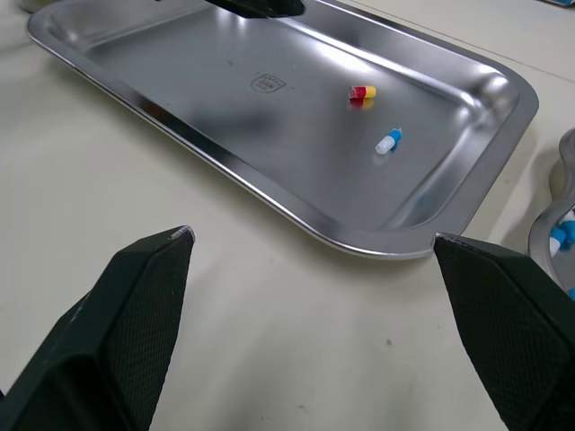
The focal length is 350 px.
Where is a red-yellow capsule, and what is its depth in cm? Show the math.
Position in the image: (368, 92)
Edges: (349, 92), (375, 92)
Size in the image = 375 − 349 = 26 px
Physical size ≈ 1.9 cm
Distance = focal length × physical size / size in the image = 350 × 1.9 / 26 = 25.6 cm
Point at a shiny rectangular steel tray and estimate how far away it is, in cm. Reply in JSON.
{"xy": [248, 92], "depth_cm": 24.4}
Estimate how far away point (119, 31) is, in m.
0.270
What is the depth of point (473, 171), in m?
0.168
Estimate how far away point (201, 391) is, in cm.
12.3
